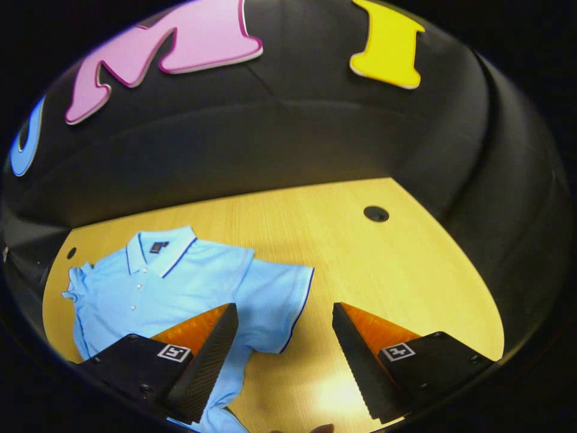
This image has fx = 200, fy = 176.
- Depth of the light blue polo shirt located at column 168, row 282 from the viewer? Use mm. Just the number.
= 252
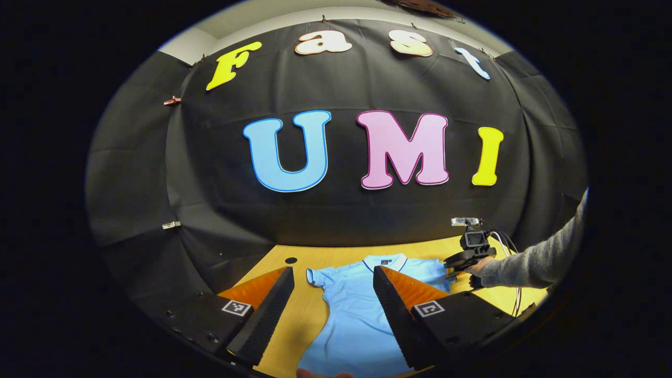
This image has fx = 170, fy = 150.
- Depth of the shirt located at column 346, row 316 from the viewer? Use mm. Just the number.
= 318
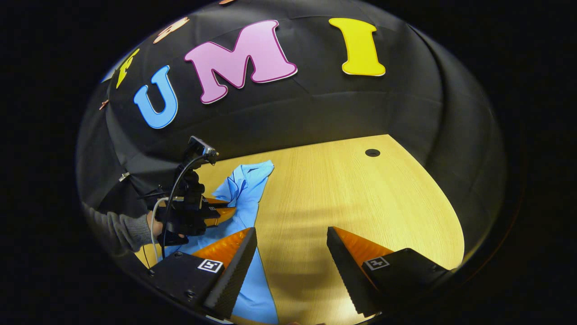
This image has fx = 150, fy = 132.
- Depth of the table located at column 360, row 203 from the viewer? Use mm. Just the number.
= 266
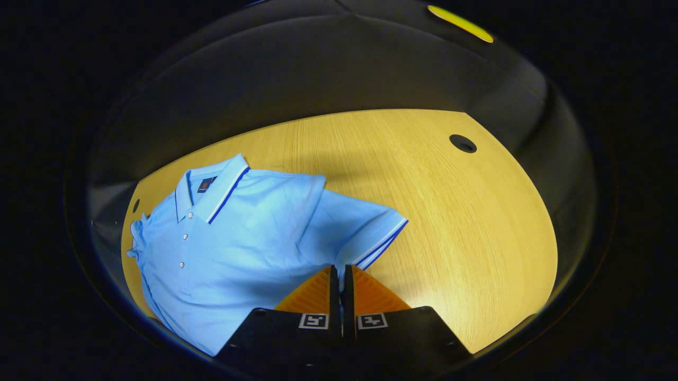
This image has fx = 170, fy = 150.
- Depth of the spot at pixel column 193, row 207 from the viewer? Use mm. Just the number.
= 191
